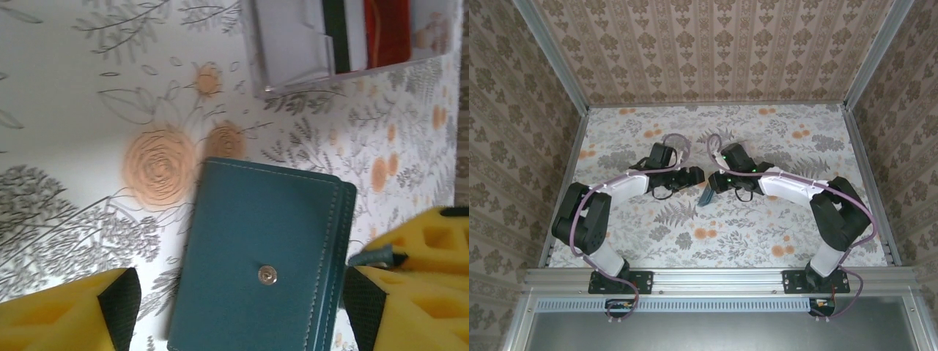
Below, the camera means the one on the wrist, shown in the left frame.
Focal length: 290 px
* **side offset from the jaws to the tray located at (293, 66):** 3 cm to the right.
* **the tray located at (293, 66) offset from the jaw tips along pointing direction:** 11 cm.
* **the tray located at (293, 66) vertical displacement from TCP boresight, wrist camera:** 6 cm up.
